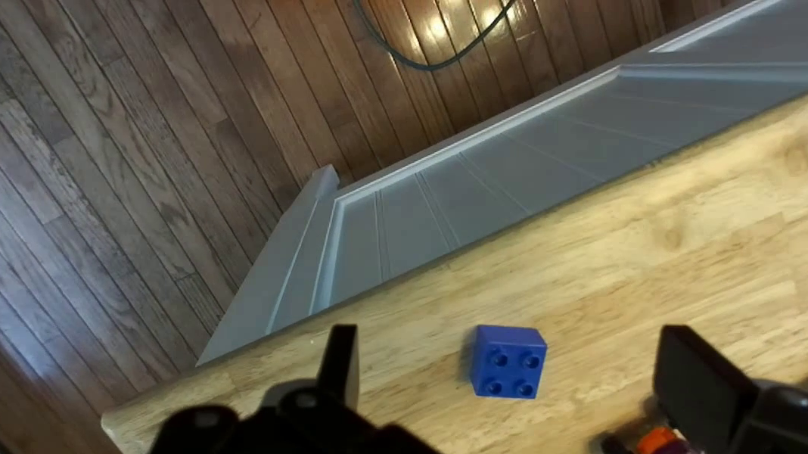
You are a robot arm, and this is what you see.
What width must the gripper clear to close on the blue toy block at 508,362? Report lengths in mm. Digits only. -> 34
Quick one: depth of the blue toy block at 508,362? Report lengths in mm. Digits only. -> 269
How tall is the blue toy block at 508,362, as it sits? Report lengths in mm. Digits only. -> 25
